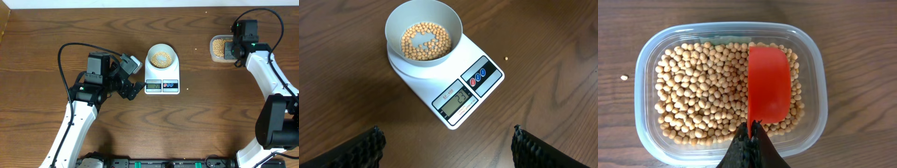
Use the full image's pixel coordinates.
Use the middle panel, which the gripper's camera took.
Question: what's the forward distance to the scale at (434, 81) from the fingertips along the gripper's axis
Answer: I'd say 17.5 centimeters.

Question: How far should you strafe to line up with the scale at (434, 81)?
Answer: 2.6 centimeters to the left, approximately.

